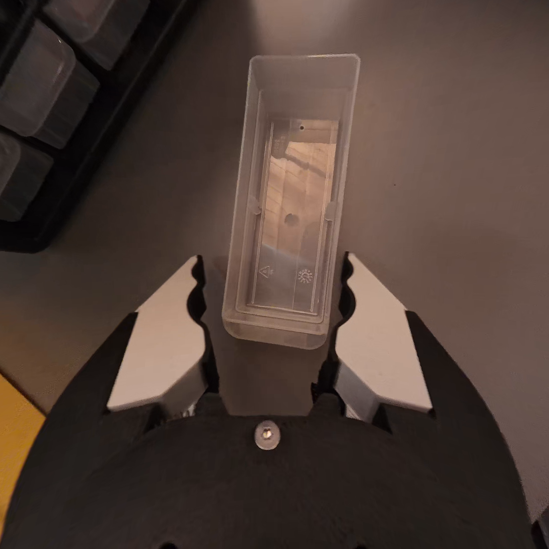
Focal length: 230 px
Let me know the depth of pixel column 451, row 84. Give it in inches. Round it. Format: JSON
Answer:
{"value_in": 6}
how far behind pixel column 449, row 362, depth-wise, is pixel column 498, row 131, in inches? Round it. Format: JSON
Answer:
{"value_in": 3}
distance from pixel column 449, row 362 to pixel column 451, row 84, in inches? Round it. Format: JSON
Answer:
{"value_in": 7}
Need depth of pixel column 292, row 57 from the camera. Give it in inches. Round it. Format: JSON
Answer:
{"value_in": 5}
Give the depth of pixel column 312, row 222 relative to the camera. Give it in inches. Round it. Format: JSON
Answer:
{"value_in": 6}
